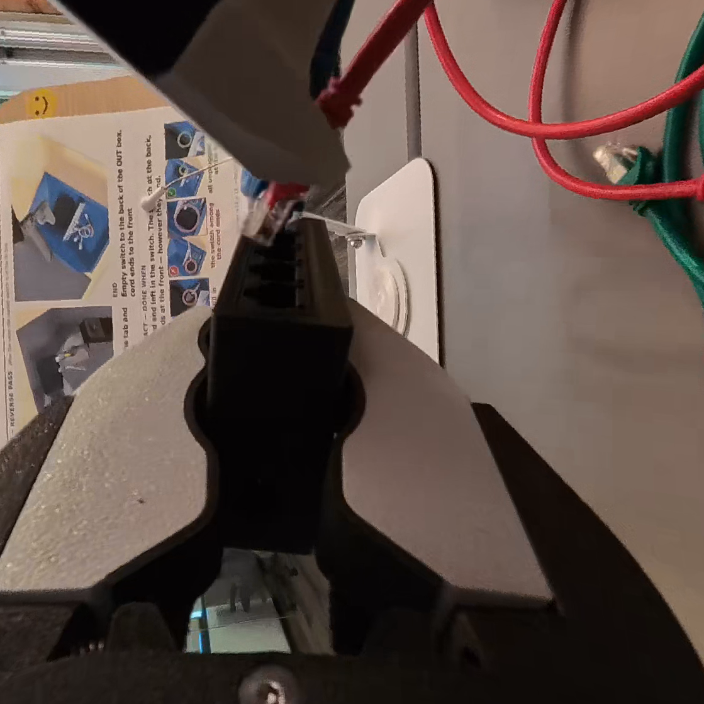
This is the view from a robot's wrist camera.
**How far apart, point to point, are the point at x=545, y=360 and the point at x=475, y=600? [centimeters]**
25.2 centimeters

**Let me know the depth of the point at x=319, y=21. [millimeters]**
77 millimeters

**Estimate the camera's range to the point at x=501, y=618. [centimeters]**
6.5 centimeters

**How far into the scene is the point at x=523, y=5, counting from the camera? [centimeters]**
30.1 centimeters

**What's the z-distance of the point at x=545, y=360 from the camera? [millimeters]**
301 millimeters

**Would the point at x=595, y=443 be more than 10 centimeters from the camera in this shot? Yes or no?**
Yes

